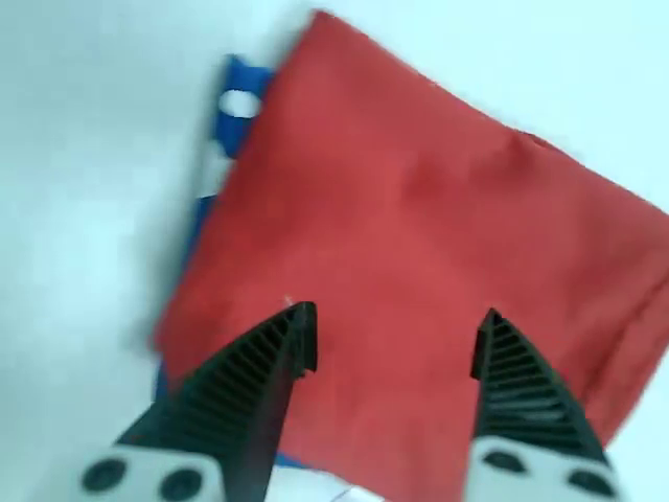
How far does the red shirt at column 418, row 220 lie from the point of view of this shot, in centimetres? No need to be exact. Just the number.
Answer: 19
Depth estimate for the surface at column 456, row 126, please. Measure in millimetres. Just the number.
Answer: 190
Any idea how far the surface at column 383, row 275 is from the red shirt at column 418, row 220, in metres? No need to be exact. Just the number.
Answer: 0.03
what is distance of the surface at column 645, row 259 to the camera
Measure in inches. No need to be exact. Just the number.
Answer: 8
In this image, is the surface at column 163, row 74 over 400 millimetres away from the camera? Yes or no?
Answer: no
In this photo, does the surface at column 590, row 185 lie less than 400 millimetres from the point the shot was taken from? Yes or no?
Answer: yes
